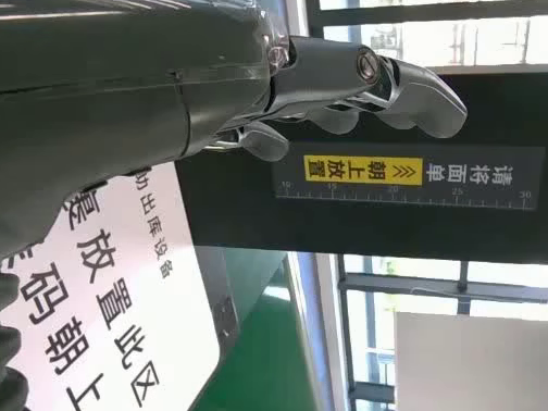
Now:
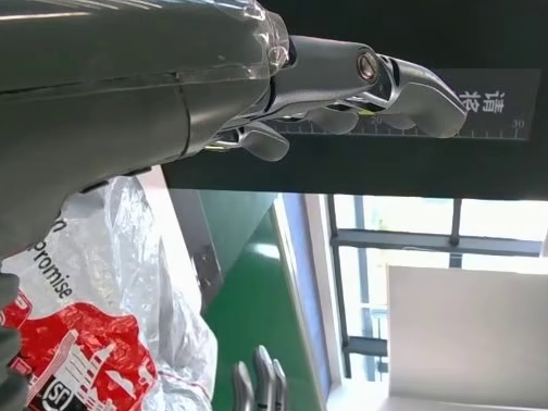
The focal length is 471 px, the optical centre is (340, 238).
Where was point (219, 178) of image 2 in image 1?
[242, 237]
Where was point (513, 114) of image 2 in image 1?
[520, 187]
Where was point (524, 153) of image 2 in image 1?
[532, 222]
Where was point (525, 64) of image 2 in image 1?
[531, 143]
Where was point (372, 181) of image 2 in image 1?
[388, 243]
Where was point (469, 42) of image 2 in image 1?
[479, 123]
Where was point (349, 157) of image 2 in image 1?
[367, 221]
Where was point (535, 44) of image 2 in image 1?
[540, 125]
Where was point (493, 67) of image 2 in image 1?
[501, 145]
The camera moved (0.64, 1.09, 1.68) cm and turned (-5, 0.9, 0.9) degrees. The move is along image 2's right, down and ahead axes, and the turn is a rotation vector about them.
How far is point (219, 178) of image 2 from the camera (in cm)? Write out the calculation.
Match in image 1: (242, 237)
Lens distortion: small
Corrected for the turn = (242, 237) rotated by (5, -0.9, -0.9) degrees = (234, 197)
Parallax in y = 197 − 178 = 19 px
Pixels from centre = 197 − 238 = -41 px
Depth = (focal length × move down − pixels from centre × move ahead) ÷ parallax = (471 × 1.09 − (-41) × 1.68) ÷ 19 = (513.39 − (-68.88)) ÷ 19 = 582.27 ÷ 19 = 30.6 cm
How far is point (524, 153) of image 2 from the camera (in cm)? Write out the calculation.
Match in image 1: (532, 222)
Lens distortion: small
Corrected for the turn = (532, 222) rotated by (5, -0.9, -0.9) degrees = (524, 178)
Parallax in y = 178 − 153 = 25 px
Pixels from centre = 178 − 238 = -60 px
Depth = (focal length × move down − pixels from centre × move ahead) ÷ parallax = (471 × 1.09 − (-60) × 1.68) ÷ 25 = (513.39 − (-100.8)) ÷ 25 = 614.19 ÷ 25 = 24.6 cm
